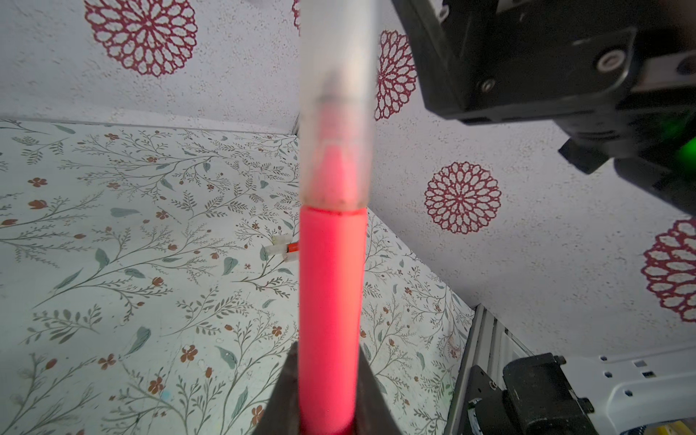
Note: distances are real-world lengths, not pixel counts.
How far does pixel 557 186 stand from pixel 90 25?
0.89 m

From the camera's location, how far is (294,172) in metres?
0.64

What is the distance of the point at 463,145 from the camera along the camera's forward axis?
0.58m

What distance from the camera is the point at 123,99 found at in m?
0.48

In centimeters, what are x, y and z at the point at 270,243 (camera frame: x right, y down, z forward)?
(-10.1, 4.8, 43.4)

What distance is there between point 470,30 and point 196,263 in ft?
1.21

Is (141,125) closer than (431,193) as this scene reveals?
Yes

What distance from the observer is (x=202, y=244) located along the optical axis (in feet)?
1.21

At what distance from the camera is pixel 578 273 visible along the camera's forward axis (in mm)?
501

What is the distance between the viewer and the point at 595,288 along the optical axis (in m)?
0.49

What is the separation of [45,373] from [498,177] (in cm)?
74.7

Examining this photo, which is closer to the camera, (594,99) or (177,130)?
(594,99)

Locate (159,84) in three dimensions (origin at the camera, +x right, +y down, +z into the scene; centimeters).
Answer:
(-34.8, -25.4, 50.7)

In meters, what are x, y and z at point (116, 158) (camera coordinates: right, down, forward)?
(-0.349, -0.087, 0.404)

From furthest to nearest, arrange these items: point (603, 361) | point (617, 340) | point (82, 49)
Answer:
point (617, 340)
point (82, 49)
point (603, 361)

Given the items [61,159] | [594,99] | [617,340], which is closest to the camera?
[594,99]

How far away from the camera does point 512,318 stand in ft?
1.92

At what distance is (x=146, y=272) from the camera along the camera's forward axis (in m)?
0.30

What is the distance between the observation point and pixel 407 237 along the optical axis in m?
0.70

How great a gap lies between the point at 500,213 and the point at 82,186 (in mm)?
777

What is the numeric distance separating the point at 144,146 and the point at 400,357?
569 millimetres

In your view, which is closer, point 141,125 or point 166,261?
point 166,261

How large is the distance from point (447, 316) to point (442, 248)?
0.18 m
